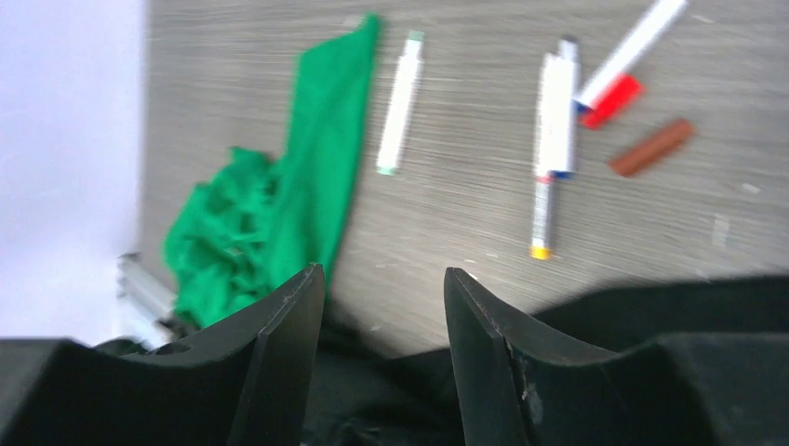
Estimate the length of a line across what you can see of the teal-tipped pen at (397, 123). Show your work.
True size ≈ 11.4 cm
Endpoints: (386, 175), (417, 31)
Size in pixels = √((417 - 386)² + (175 - 31)²) = 147 px
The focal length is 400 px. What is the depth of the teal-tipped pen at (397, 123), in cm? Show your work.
Distance from the camera = focal length · true size / size in pixels = 400 · 11.4 / 147 = 31.0 cm
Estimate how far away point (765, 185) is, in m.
0.197
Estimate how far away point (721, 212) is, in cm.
20.8
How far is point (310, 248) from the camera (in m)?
0.370
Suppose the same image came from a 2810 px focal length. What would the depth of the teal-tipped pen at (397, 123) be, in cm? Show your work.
Distance from the camera = focal length · true size / size in pixels = 2810 · 11.4 / 147 = 217.9 cm
